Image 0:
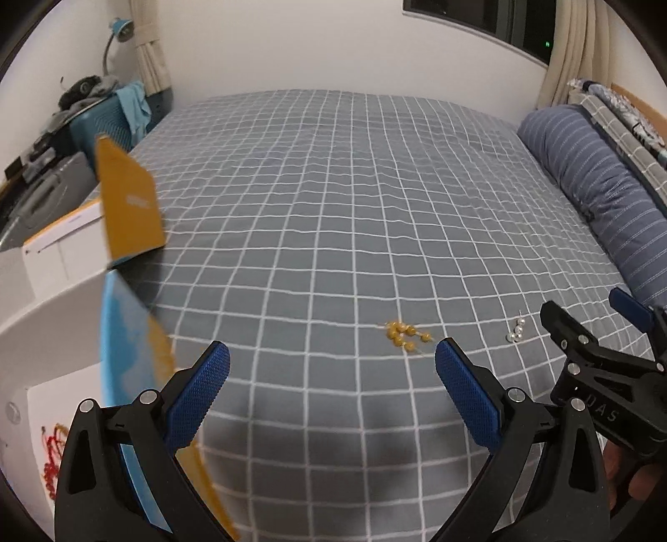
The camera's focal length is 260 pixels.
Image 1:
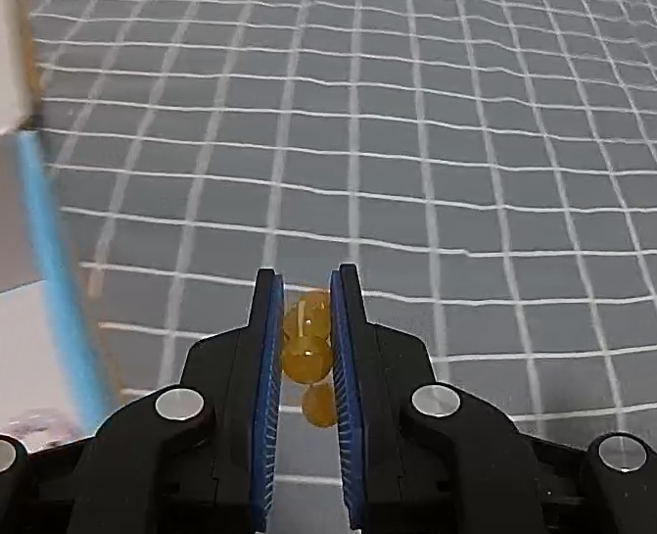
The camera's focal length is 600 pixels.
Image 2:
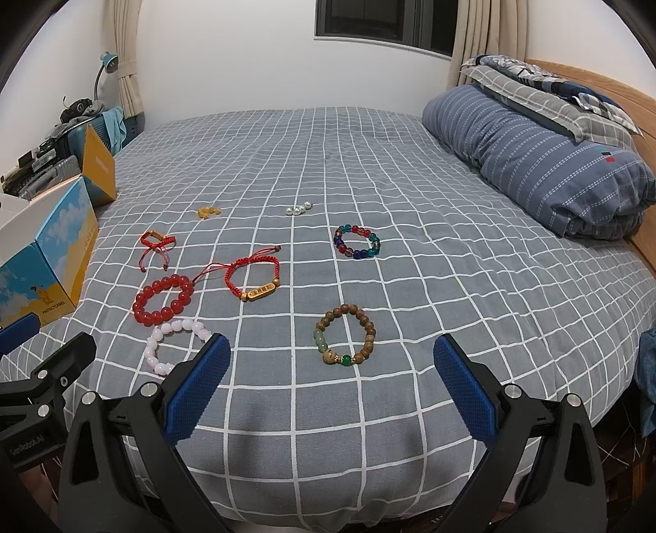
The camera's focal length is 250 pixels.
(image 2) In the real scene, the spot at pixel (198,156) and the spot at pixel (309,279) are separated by 675 mm, point to point.
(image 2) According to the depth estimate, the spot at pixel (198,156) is 661 mm from the camera.
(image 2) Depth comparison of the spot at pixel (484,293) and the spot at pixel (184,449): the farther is the spot at pixel (484,293).
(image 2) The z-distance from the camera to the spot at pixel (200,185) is 465 mm.
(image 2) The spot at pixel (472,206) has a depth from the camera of 424 mm.
